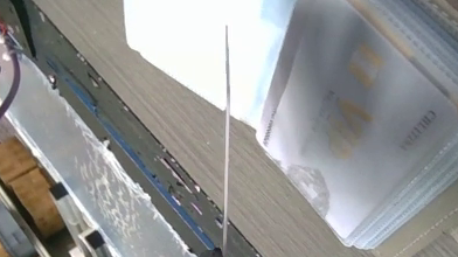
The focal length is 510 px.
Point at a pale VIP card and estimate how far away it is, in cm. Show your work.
Pixel: (360, 115)
Opposite edges: (283, 45), (409, 178)
Size in pixels = √((409 − 283)² + (178 − 45)²) = 183 px
Real size ≈ 5.5 cm
Distance from the camera = focal length × real size / size in pixels = 510 × 5.5 / 183 = 15.3 cm
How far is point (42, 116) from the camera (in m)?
0.647
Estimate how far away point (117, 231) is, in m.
0.693
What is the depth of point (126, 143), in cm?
41.2
